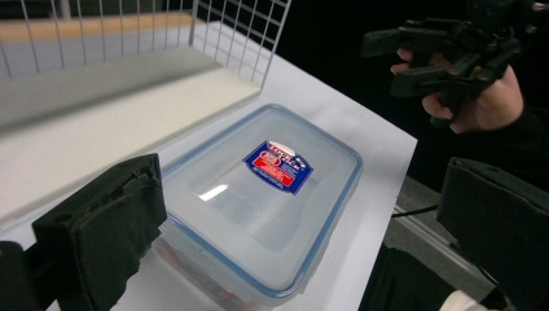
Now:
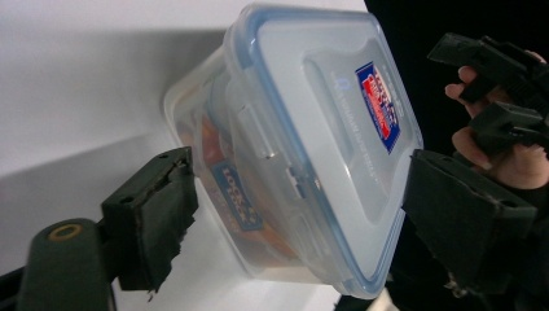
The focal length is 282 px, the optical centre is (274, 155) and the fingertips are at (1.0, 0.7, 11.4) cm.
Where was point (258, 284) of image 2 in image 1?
out of view
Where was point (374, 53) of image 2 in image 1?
[273, 129]
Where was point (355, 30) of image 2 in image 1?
[246, 129]
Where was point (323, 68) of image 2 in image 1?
[208, 179]
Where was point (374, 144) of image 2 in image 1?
[273, 197]
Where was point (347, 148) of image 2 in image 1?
[242, 217]
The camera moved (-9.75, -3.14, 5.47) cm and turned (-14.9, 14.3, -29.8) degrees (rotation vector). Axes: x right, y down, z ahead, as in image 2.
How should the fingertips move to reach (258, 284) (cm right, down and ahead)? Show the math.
Match in image 1: out of view, so can't triangulate
Depth by eye ~ 15.5 cm
Right of the camera = (x - centre x) * depth / focal length = (258 - 274) * 15.5 / 282 = -0.9 cm
Down from the camera = (y - centre y) * depth / focal length = (284 - 155) * 15.5 / 282 = 7.1 cm
Offset = (right, down, depth) - fingertips = (-0.9, 7.1, 15.5) - (1.0, 0.7, 11.4) = (-1.9, 6.4, 4.1) cm
Is that point where the fingertips would close? no
